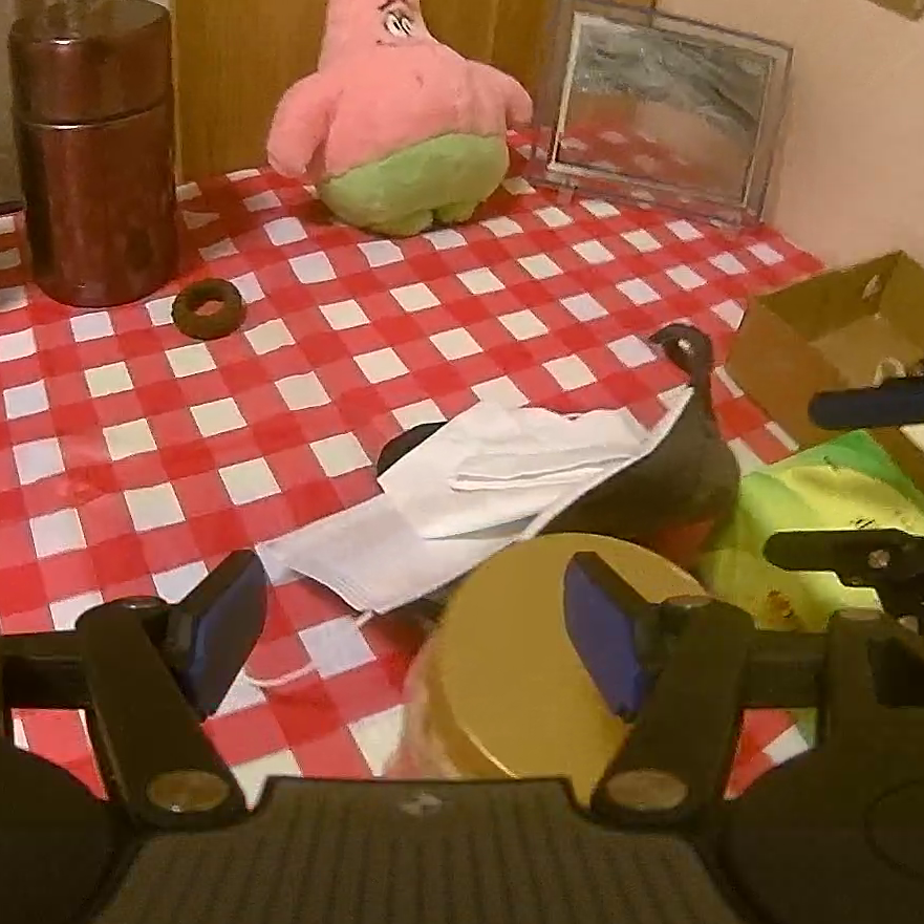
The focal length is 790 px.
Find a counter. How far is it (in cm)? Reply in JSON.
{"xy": [18, 406], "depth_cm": 42.4}
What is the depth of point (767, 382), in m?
0.470
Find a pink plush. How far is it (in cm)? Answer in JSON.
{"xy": [395, 91], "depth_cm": 52.6}
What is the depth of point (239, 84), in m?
0.606
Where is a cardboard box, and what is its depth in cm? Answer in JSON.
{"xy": [849, 322], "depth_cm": 56.0}
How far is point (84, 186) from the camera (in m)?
0.450
